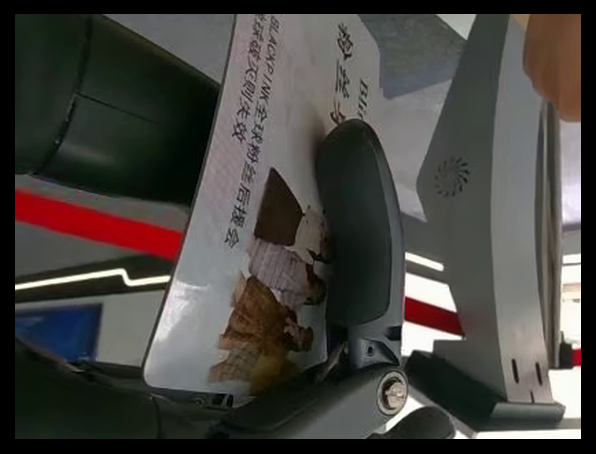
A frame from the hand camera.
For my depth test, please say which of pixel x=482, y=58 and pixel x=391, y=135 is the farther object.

pixel x=391, y=135

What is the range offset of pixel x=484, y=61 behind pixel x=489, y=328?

~0.20 meters

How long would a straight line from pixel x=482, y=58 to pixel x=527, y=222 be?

~0.39 meters

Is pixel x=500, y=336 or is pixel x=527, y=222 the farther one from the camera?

pixel x=527, y=222

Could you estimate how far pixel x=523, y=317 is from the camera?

~1.23 meters

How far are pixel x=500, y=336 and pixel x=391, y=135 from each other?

~1.51 meters

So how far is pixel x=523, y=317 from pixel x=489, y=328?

~0.13 meters

